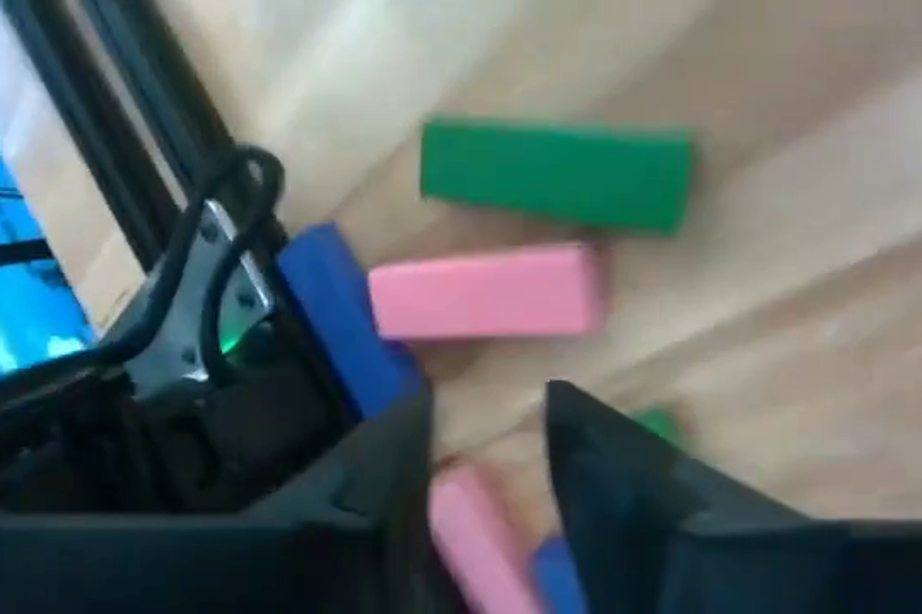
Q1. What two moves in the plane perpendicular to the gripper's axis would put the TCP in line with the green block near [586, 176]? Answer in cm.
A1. right by 2.9 cm, then up by 3.9 cm

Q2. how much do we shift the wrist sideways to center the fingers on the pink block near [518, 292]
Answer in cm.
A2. right by 1.3 cm

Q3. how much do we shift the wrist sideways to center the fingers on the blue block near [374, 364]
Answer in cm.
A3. left by 3.7 cm

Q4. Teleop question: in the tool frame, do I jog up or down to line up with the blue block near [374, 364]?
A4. down

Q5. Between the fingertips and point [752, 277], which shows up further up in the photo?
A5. point [752, 277]

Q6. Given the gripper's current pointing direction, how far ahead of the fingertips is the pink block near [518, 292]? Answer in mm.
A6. 69 mm

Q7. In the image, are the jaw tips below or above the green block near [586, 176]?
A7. below

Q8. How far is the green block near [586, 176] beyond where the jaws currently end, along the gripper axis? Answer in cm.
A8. 5.8 cm

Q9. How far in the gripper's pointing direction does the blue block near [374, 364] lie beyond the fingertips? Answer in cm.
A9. 9.2 cm

